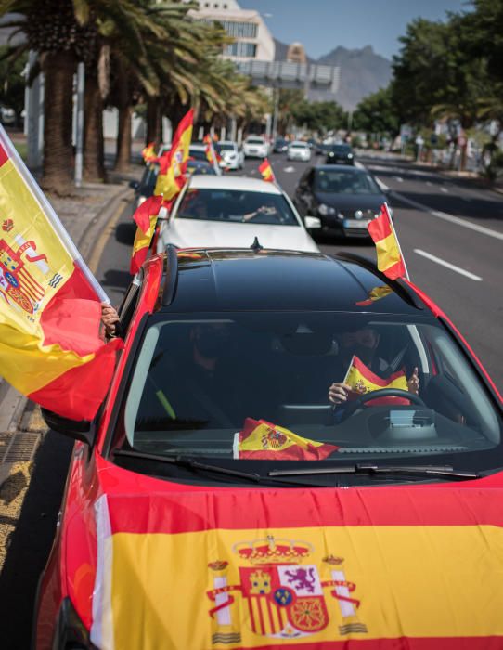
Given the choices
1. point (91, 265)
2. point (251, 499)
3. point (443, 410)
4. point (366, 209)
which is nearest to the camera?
point (251, 499)

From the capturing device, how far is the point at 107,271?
13750mm

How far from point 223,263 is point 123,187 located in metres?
25.6

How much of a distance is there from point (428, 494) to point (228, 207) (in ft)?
30.5

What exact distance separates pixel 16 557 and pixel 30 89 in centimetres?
3039

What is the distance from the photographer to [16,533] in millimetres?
4988

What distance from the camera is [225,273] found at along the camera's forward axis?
448 cm

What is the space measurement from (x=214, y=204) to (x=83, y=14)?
393 inches

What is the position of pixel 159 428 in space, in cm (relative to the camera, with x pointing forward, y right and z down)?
(362, -36, 40)

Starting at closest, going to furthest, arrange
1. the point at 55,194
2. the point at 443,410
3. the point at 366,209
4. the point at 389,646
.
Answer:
the point at 389,646
the point at 443,410
the point at 366,209
the point at 55,194

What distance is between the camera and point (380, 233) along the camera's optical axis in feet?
17.6

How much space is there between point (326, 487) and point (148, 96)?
38766 millimetres

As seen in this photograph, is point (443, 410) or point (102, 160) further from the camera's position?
point (102, 160)

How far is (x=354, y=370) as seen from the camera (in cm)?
417

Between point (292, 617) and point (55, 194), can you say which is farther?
point (55, 194)

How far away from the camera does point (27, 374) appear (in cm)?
340

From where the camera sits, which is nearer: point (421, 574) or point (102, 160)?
point (421, 574)

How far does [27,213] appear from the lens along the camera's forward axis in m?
4.04

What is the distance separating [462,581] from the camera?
284cm

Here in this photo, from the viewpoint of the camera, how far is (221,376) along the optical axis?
12.8 feet

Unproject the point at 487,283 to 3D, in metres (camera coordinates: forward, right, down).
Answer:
(15.34, 3.88, -0.68)

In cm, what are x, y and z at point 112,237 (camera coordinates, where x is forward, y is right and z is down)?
(1803, -268, -169)

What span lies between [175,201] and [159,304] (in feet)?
27.5
